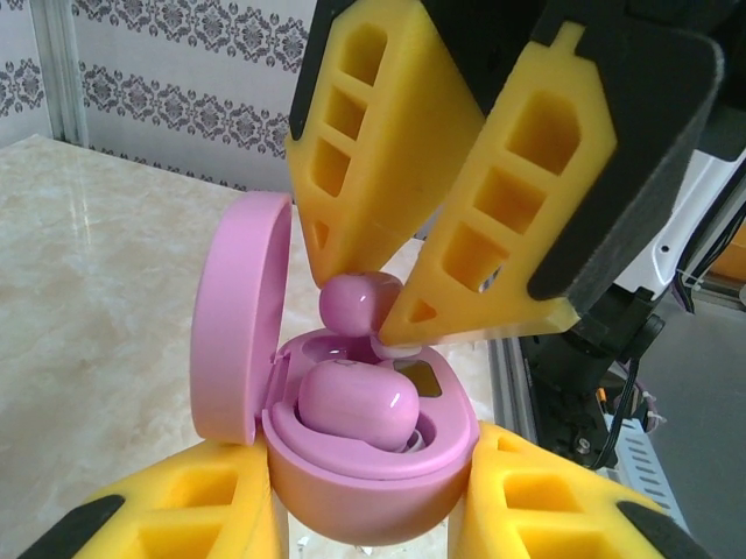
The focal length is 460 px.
Is the seated earbud at pixel x=356, y=402 too wide to fit between the fingers when they open to 3 cm? Return a boolean.

false

the spot where the seated earbud at pixel x=356, y=402 is: what camera-relative move (left/right, up/down, forward/back) gets the pink case at pixel x=351, y=478 there?

right 0.1 cm / up 1.0 cm / forward 0.7 cm

For the hinged lid at pixel x=234, y=327 to end up at the seated earbud at pixel x=356, y=402, does it shift right or left?

right

Considering only the vertical axis of the image, is the pink case at pixel x=351, y=478 down or up from the hinged lid at pixel x=234, y=327?

down

